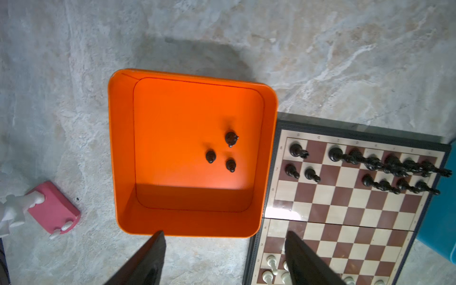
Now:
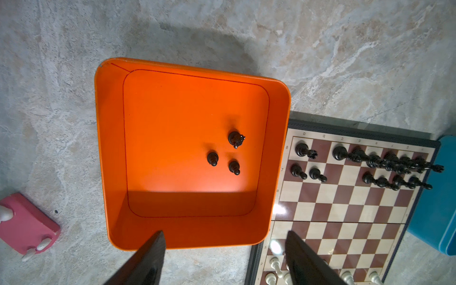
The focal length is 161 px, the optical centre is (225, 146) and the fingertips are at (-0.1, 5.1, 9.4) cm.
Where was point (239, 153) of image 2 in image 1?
[235, 152]
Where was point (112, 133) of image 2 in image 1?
[122, 132]
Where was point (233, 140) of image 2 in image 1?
[228, 140]
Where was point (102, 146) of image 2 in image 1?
[113, 144]
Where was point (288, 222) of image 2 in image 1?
[284, 221]
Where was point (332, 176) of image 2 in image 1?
[328, 177]
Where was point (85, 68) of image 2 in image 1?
[103, 77]
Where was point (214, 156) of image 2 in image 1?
[211, 154]
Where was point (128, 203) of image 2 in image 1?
[136, 194]
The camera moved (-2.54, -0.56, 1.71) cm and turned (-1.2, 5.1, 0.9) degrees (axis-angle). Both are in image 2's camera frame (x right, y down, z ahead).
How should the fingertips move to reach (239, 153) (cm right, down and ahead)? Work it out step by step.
Match in image 1: (235, 152)
Lens distortion: small
With the camera's turn undone = (235, 152) rotated by (1.2, -5.1, -0.9) degrees = (221, 149)
Disparity in x = 221 - 239 = -18 px
Pixels from centre = 221 - 225 = -4 px
Depth = (focal length * move right - pixels from centre * move ahead) / disparity = (161 * (-2.54) - (-4) * 1.71) / (-18) = (-408.94 - (-6.84)) / (-18) = -402.1 / (-18) = 22.3 cm
Right of the camera = (x - centre x) * depth / focal length = (239 - 225) * 22.3 / 161 = 1.9 cm
Down from the camera = (y - centre y) * depth / focal length = (153 - 146) * 22.3 / 161 = 1.0 cm
From the fingertips = (right, down, depth) - fingertips = (1.9, 1.0, 22.3) - (-0.1, 5.1, 9.4) = (2.0, -4.1, 12.9) cm
Between the fingers? no
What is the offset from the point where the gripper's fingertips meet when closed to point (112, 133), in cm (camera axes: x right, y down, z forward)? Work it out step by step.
Match in image 1: (122, 132)
Lens distortion: small
With the camera's turn undone = (122, 132) rotated by (1.2, -5.1, -0.9) degrees = (100, 129)
Disparity in x = 100 - 112 = -12 px
Pixels from centre = 100 - 225 = -125 px
Depth = (focal length * move right - pixels from centre * move ahead) / disparity = (161 * (-2.54) - (-125) * 1.71) / (-12) = (-408.94 - (-213.75)) / (-12) = -195.19 / (-12) = 16.3 cm
Right of the camera = (x - centre x) * depth / focal length = (112 - 225) * 16.3 / 161 = -11.4 cm
Down from the camera = (y - centre y) * depth / focal length = (133 - 146) * 16.3 / 161 = -1.3 cm
From the fingertips = (right, down, depth) - fingertips = (-11.4, -1.3, 16.3) - (-0.1, 5.1, 9.4) = (-11.3, -6.4, 6.9) cm
Between the fingers? no
